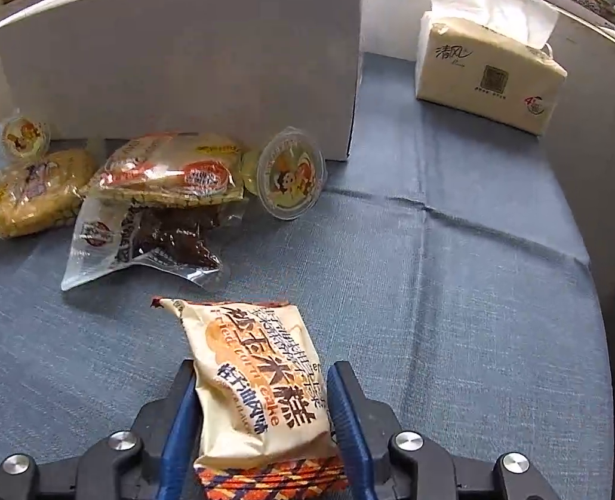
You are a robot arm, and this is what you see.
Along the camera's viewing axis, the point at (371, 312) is 16.1 cm out.
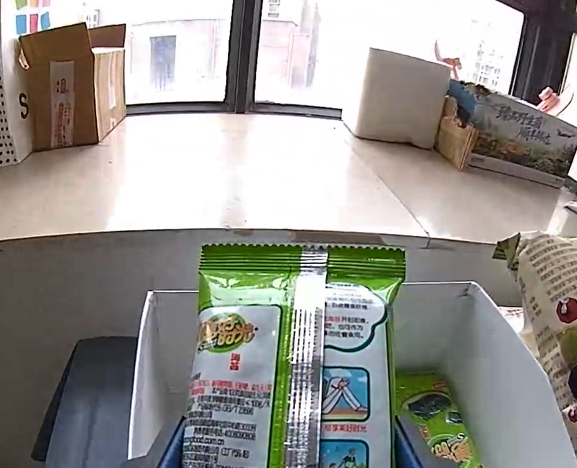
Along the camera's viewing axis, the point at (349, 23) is 80.2 cm out.
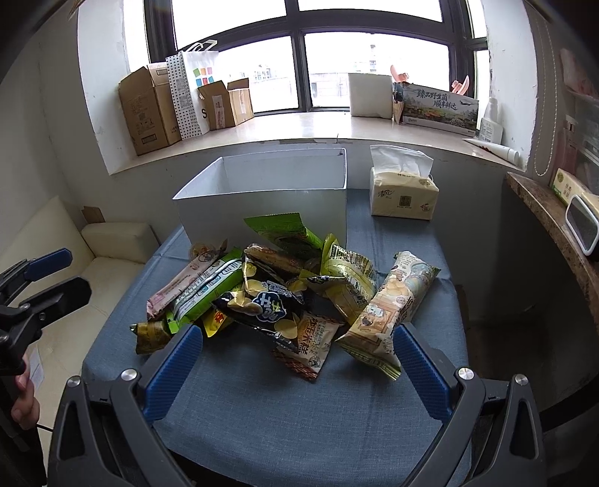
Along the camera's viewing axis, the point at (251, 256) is 28.7 cm out.
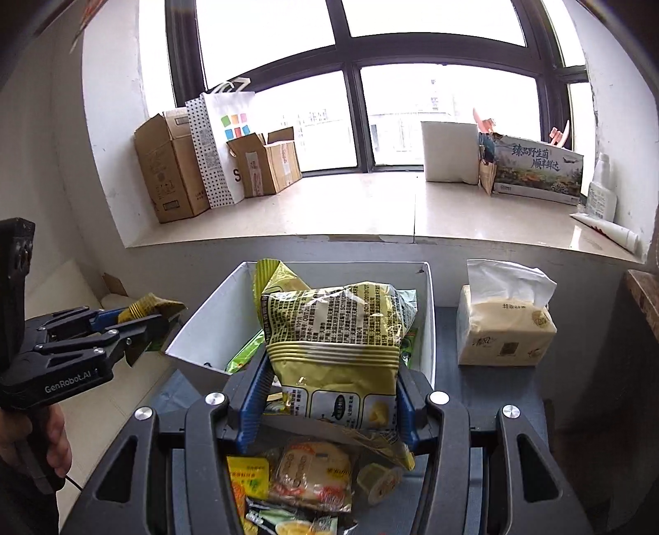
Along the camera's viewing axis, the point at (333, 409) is 8.5 cm out.
